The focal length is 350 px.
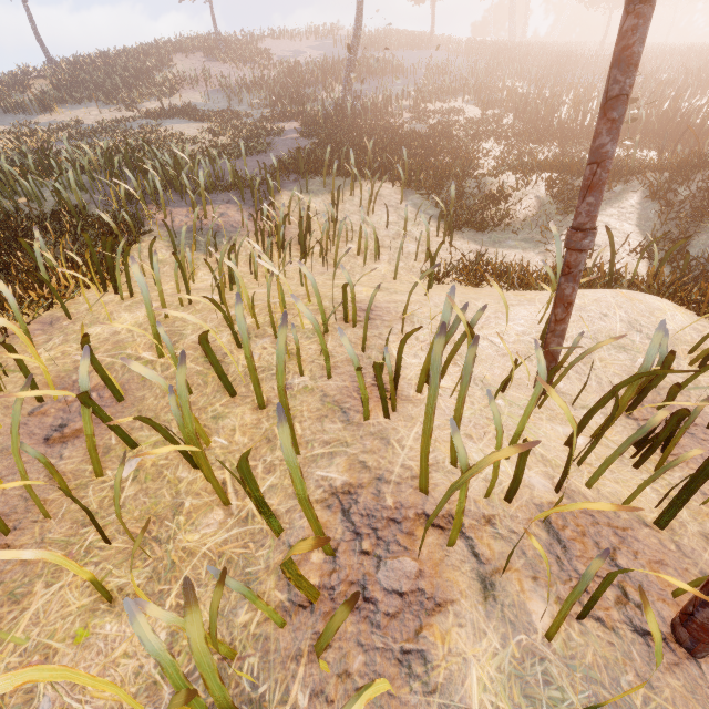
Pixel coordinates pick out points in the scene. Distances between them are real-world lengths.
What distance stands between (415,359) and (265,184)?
28.7 feet

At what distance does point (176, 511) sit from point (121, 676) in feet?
2.96

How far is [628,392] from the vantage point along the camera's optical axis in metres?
2.82

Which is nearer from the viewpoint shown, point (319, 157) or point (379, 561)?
point (379, 561)

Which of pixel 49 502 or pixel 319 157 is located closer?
pixel 49 502

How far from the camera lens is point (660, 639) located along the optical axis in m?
1.14

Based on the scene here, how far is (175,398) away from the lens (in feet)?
8.02

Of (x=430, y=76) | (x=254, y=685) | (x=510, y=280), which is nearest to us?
(x=254, y=685)

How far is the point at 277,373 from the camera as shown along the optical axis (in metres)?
2.38

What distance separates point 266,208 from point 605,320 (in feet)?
22.3

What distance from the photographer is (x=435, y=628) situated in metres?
1.68

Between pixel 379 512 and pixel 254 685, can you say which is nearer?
pixel 254 685

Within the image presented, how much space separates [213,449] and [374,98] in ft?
71.2

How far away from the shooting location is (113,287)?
547 cm

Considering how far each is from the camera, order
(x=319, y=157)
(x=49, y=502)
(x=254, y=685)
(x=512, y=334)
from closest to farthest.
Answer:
(x=254, y=685)
(x=49, y=502)
(x=512, y=334)
(x=319, y=157)

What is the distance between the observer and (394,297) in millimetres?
4746

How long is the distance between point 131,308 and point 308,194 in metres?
6.49

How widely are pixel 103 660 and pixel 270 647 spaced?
2.93 feet

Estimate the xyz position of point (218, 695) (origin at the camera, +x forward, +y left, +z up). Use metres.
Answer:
(1.13, 0.43, -1.09)

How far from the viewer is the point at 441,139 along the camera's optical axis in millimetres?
13500

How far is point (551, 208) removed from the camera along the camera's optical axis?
8.57 metres

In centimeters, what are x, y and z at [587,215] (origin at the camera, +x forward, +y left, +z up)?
(265, -174, 104)

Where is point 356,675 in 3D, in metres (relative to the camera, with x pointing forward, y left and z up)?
(1.61, -0.01, -1.45)
